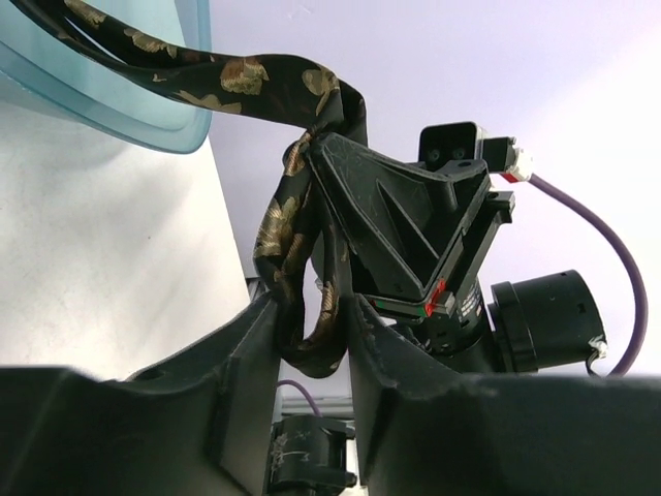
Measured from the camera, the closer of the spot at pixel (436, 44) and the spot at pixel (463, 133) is the spot at pixel (463, 133).
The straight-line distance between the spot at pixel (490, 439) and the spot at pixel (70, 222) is 29 cm.
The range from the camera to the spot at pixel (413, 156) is 56 cm.
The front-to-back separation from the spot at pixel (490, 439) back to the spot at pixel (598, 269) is 59 cm.
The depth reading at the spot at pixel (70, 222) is 26 cm.
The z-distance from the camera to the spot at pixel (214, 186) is 51 cm.
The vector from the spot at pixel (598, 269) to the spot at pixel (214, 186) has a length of 58 cm.
